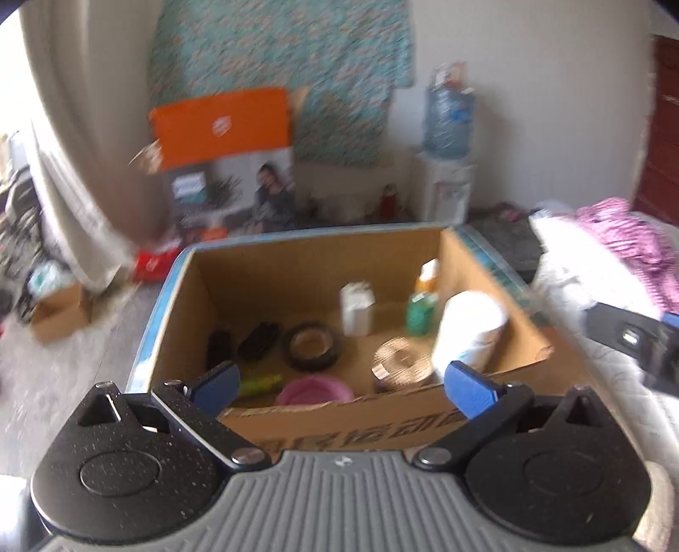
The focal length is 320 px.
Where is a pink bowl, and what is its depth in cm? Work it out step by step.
Position in the image: (313, 391)
Edge pixels: (280, 392), (348, 387)
Apparent span = sqrt((348 - 280)**2 + (392 - 387)**2) = 68 px
Real span ~ 6.7 cm
Distance = focal length * real span / apparent span = 320 * 6.7 / 68 = 31.5 cm
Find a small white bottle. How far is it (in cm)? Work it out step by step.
Position in the image: (356, 308)
Edge pixels: (356, 282), (359, 336)
Apparent span = sqrt((359 - 356)**2 + (336 - 282)**2) = 54 px
Real span ~ 6.6 cm
Distance = focal length * real span / apparent span = 320 * 6.6 / 54 = 39.1 cm
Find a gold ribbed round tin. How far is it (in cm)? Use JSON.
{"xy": [399, 363], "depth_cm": 29.8}
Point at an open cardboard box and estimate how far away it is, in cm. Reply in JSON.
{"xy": [296, 272], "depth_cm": 38.4}
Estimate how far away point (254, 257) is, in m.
0.363
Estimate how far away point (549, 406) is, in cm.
7.8
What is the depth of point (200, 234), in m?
1.080
